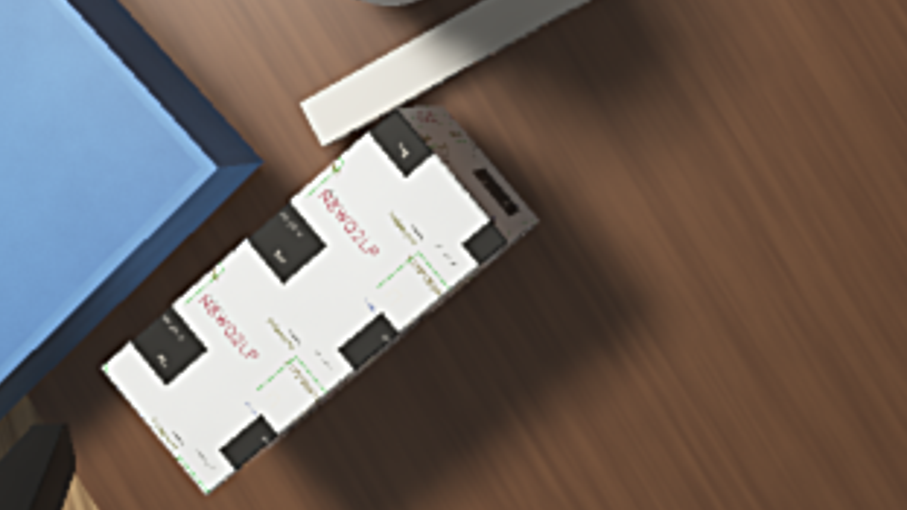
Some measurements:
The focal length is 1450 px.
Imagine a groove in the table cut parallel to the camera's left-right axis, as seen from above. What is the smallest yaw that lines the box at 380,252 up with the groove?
About 41°
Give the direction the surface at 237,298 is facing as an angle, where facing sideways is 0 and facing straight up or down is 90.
About 90°
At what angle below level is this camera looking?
About 77°
